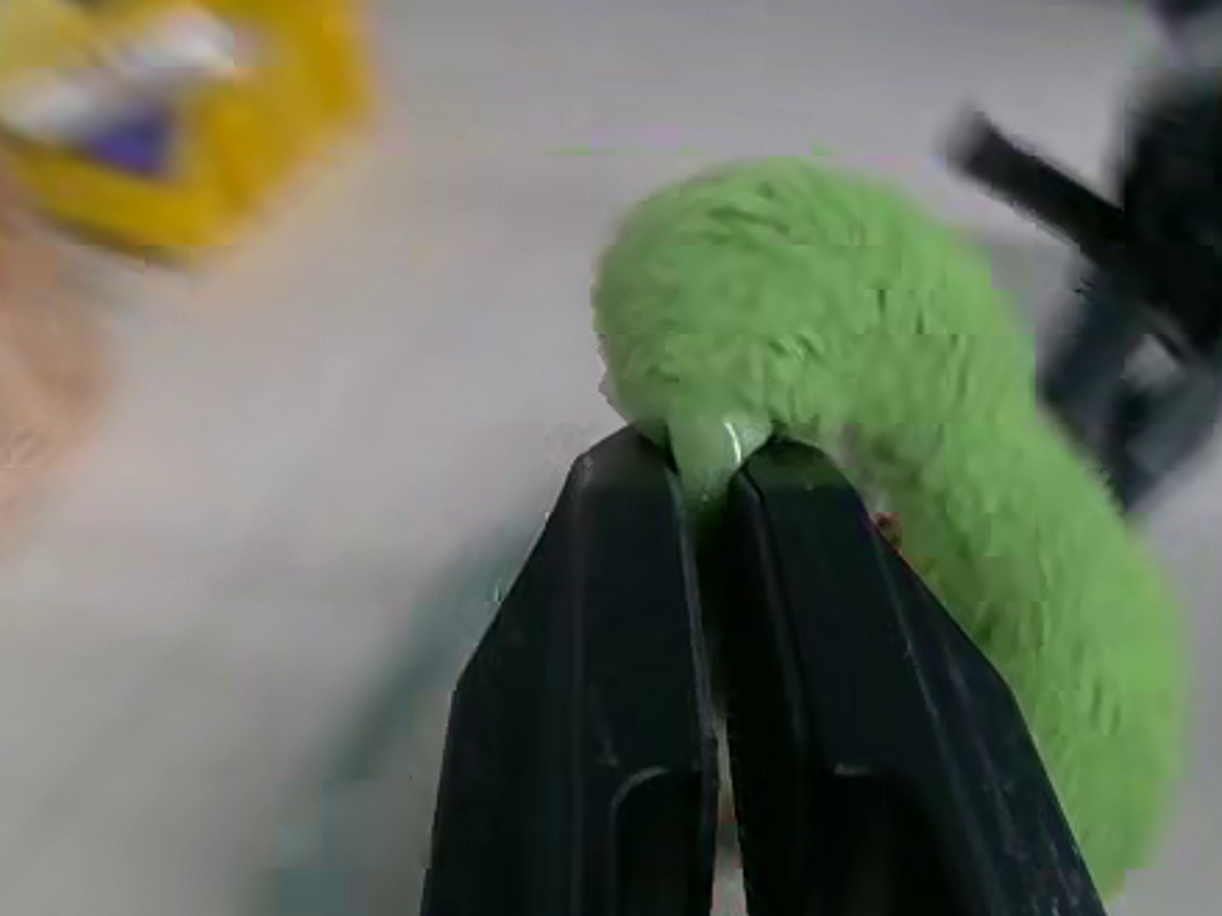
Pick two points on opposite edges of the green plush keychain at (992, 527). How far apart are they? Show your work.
Actual size ≈ 7.0 cm
Edge pixels: (650, 198), (1184, 711)
Apparent size = √((1184 − 650)² + (711 − 198)²) = 740 px
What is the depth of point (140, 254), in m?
0.524
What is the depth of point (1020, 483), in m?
0.102
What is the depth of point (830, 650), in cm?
6.6
